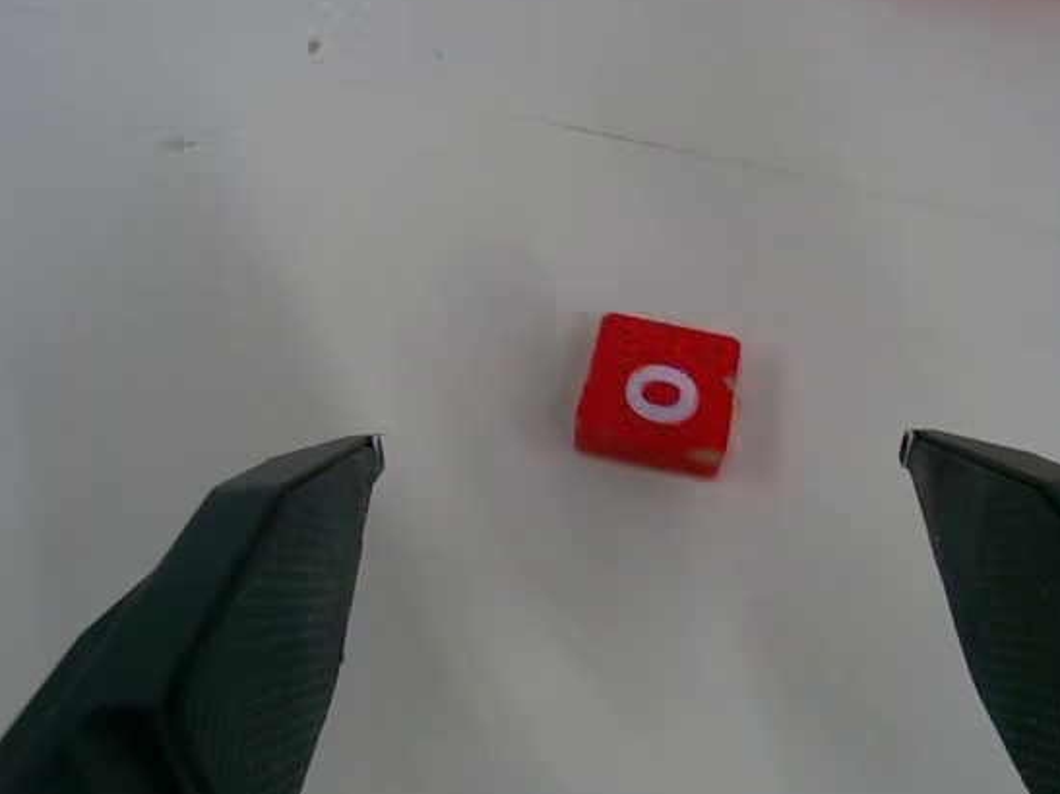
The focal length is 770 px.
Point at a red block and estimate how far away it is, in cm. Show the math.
Position in the image: (654, 409)
Endpoints: (587, 381), (733, 410)
Size in the image = √((733 − 587)² + (410 − 381)²) = 149 px
Physical size ≈ 3.3 cm
Depth = focal length × physical size ÷ size in the image = 770 × 3.3 ÷ 149 = 17.1 cm
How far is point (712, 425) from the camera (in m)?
0.167
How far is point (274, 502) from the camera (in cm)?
7.2
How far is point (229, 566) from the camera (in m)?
0.064
